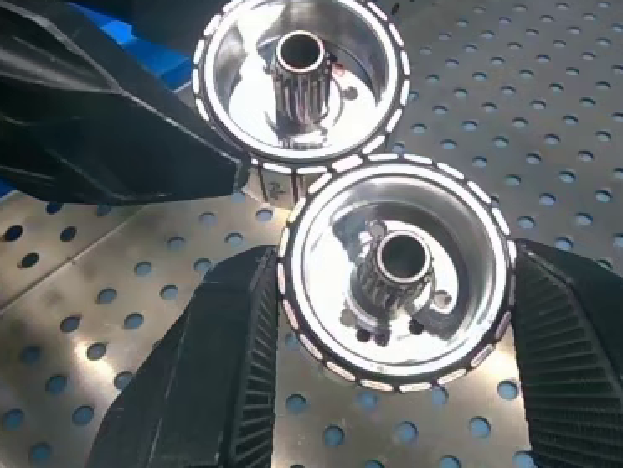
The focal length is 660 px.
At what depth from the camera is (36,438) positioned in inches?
7.95

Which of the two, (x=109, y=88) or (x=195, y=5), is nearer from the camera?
(x=109, y=88)

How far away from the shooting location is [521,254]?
3.71 inches

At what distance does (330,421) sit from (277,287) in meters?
0.120

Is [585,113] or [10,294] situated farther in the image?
[585,113]

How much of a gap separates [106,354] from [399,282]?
153mm

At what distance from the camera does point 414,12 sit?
1.084ft

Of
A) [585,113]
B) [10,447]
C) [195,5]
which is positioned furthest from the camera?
[585,113]

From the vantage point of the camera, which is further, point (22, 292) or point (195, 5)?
point (22, 292)

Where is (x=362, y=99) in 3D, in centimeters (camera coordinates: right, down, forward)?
(0.9, -2.3, 11.2)

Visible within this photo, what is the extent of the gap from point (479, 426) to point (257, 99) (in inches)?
5.38

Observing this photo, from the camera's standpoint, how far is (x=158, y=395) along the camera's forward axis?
2.63 inches

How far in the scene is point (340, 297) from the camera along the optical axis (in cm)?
9.8

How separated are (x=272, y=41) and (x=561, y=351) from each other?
0.227 feet

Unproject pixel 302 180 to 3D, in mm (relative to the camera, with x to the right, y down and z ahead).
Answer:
(-1, -9, 108)

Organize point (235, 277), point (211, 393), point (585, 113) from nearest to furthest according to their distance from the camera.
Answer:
point (211, 393)
point (235, 277)
point (585, 113)

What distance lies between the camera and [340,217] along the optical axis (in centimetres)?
10.2

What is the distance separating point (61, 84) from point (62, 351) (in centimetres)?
14.8

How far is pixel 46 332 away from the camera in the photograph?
0.224m

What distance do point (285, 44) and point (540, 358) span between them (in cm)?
5.8

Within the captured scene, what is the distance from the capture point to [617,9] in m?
0.333

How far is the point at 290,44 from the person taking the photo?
0.101 m

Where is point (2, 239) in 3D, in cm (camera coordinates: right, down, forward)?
(-9.9, 0.2, 21.2)
